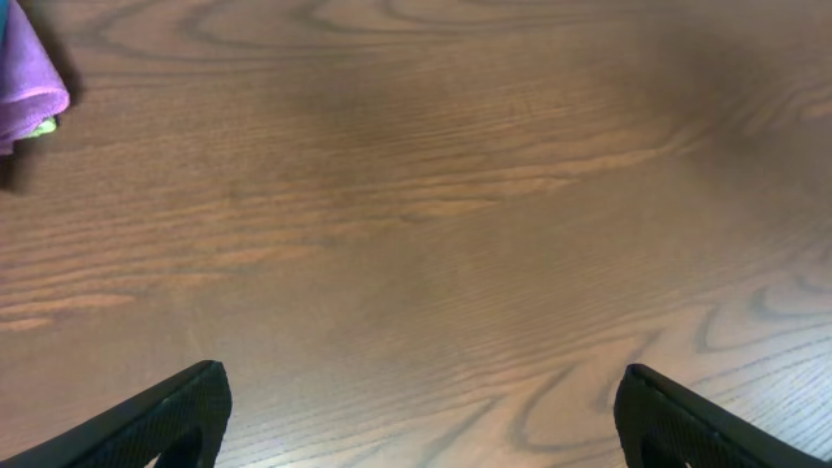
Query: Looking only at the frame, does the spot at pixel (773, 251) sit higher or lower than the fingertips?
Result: The spot at pixel (773, 251) is higher in the frame.
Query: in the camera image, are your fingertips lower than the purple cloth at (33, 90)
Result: Yes.
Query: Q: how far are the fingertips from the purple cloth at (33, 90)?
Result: 16.4 in, roughly.
